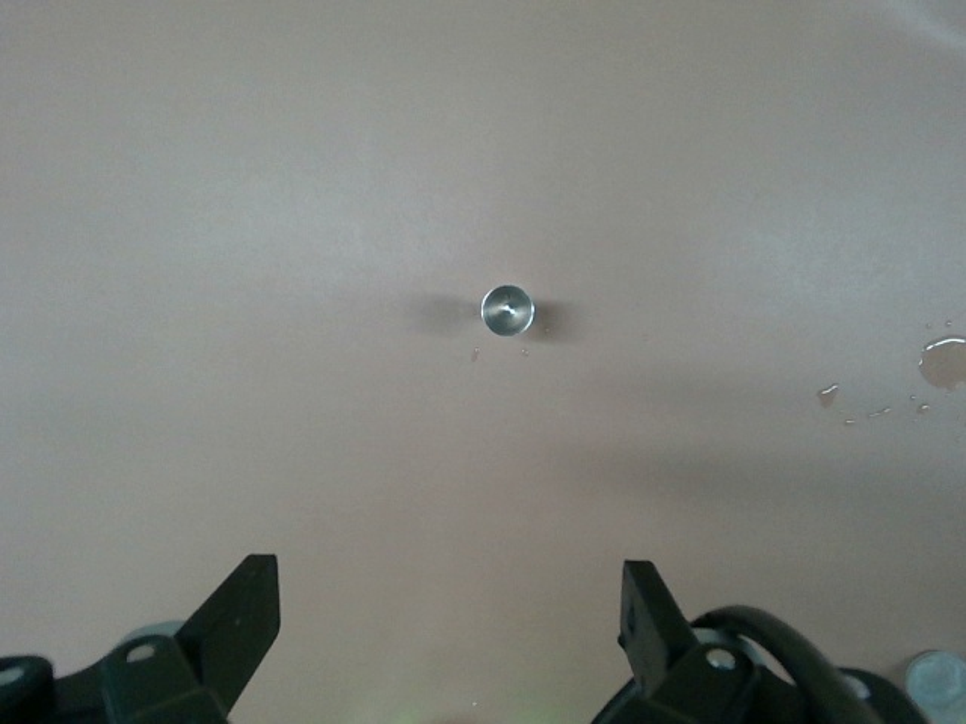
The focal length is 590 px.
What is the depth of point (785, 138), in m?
0.615
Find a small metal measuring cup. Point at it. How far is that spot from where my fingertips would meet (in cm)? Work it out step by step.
Where the fingertips would meet: pixel (450, 589), depth ≈ 16.4 cm
Small metal measuring cup: pixel (506, 308), depth ≈ 65.0 cm
Ahead = object depth - fingertip depth = 65.0 - 16.4 = 48.6 cm
Right of the fingertips ≈ 3.1 cm
Down from the fingertips ≈ -12.9 cm
Distance = √(ahead² + right² + down²) = √(48.6² + 3.1² + (-12.9)²) = 50.4 cm
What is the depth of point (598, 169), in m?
0.629
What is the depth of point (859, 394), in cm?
64.6
